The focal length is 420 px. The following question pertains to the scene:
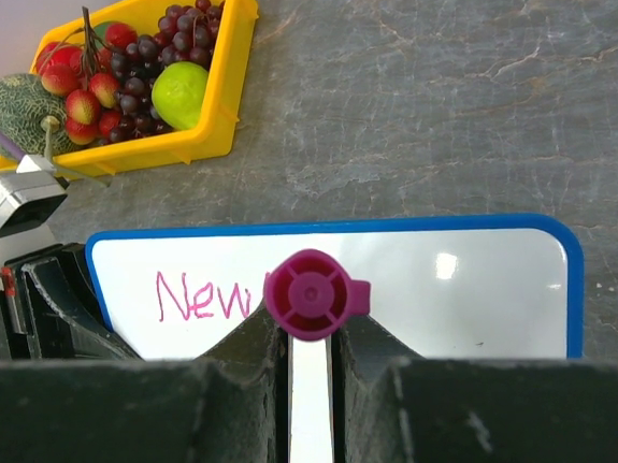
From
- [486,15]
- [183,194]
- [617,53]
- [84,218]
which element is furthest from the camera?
[84,218]

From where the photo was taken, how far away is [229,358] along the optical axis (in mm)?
80

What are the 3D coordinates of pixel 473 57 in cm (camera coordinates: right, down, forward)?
(14.9, -15.8, 37.7)

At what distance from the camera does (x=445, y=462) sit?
31 mm

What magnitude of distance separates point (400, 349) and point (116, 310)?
0.270m

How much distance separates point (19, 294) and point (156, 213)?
22.1 centimetres

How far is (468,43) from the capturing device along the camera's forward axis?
0.384 m

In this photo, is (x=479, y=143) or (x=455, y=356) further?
(x=479, y=143)

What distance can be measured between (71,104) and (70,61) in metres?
0.071

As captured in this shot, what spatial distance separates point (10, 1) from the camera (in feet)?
2.013

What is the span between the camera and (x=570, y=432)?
31mm

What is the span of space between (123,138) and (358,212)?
12.29 inches

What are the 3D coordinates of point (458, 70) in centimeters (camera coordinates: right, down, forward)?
(13.6, -14.7, 37.9)

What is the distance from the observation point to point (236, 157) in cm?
46.4

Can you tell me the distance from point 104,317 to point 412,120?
11.95 inches

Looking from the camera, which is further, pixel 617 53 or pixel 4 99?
pixel 4 99

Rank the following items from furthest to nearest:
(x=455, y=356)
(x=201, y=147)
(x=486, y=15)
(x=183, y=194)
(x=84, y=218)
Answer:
(x=84, y=218)
(x=183, y=194)
(x=201, y=147)
(x=486, y=15)
(x=455, y=356)

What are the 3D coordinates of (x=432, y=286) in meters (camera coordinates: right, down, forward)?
(0.059, 0.026, 0.199)

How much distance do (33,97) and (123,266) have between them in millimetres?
359

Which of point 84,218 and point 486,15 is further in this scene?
point 84,218

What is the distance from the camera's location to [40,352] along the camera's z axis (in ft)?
0.956

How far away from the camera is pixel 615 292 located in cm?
27.1

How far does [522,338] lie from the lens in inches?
7.38
